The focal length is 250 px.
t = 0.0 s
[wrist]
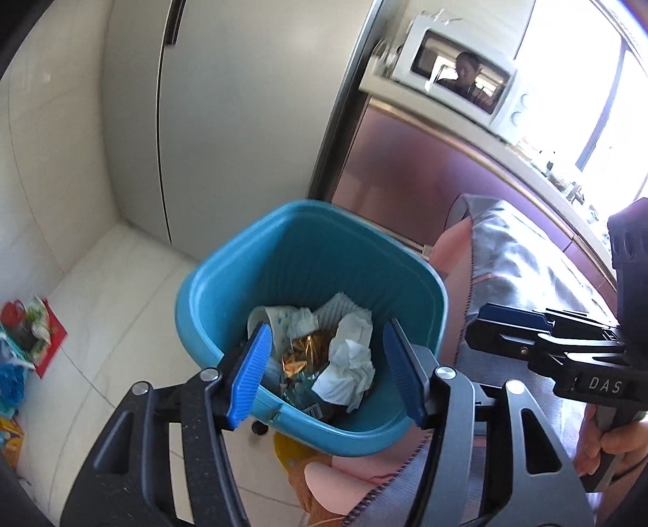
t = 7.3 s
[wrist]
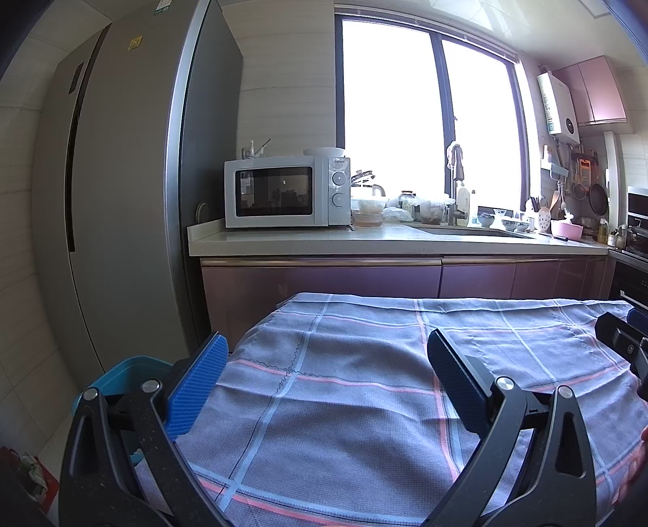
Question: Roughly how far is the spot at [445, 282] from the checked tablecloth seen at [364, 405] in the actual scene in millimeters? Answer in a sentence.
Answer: distance from the spot at [445, 282] to the checked tablecloth seen at [364, 405] is roughly 606mm

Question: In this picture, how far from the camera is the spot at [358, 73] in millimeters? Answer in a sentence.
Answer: The range from the camera to the spot at [358, 73] is 1142mm.

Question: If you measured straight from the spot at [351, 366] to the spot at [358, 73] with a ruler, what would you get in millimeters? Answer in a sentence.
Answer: The spot at [358, 73] lies at a distance from the spot at [351, 366] of about 1505mm.

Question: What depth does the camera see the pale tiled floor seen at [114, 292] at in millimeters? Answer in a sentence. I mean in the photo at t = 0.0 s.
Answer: The distance from the camera to the pale tiled floor seen at [114, 292] is 715mm.

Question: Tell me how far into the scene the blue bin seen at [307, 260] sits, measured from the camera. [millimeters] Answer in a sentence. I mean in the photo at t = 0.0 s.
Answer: From the lens, the blue bin seen at [307, 260] is about 286mm away.

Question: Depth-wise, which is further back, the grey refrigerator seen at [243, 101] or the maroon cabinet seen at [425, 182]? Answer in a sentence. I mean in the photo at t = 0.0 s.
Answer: Of the grey refrigerator seen at [243, 101] and the maroon cabinet seen at [425, 182], the one farther from the camera is the maroon cabinet.

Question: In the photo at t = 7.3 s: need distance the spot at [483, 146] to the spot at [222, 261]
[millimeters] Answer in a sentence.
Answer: In the real scene, the spot at [483, 146] and the spot at [222, 261] are separated by 1658mm, point to point.

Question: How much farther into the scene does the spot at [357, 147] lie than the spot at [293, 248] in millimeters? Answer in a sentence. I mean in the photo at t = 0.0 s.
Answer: The range offset of the spot at [357, 147] beyond the spot at [293, 248] is 284mm.

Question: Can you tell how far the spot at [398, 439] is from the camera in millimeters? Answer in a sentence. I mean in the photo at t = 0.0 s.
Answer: The photo places the spot at [398, 439] at a depth of 121mm.

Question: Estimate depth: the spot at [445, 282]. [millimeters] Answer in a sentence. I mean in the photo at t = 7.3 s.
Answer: Looking through the camera, the spot at [445, 282] is about 708mm away.

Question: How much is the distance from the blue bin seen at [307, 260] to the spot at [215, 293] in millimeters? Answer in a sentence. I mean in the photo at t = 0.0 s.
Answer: The direct distance between the blue bin seen at [307, 260] and the spot at [215, 293] works out to 119mm.

